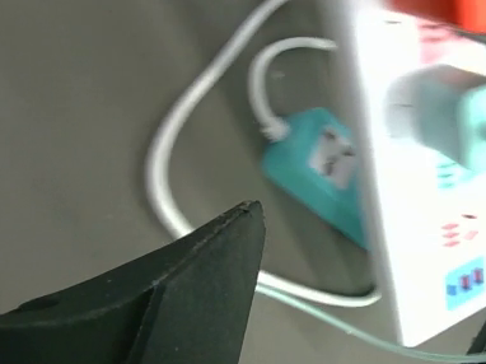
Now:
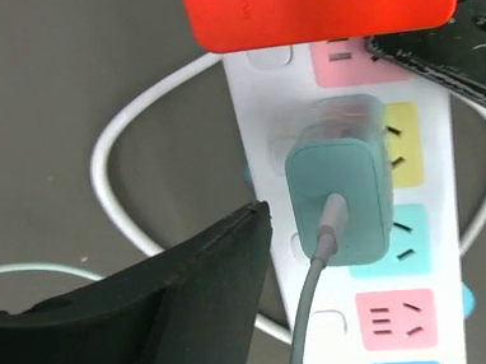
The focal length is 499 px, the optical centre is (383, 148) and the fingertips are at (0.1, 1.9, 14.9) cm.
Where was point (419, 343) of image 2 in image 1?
[474, 244]
